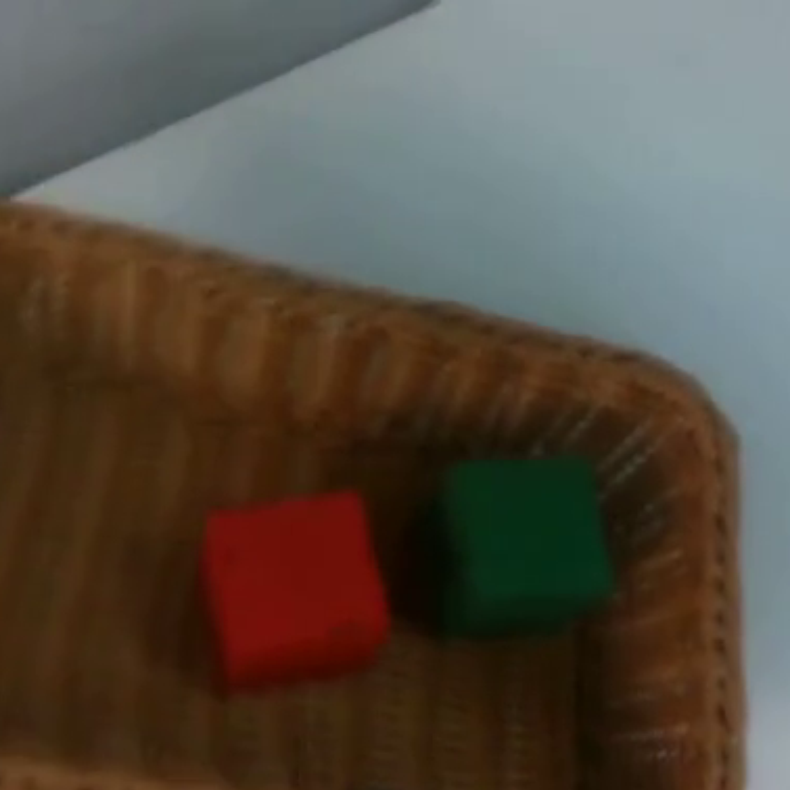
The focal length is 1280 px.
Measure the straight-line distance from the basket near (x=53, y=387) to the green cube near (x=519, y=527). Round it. About 0.17m, straight-line.
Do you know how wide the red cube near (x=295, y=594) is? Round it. About 0.05m across.
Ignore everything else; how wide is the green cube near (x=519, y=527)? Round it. About 0.05m, judging by the image.
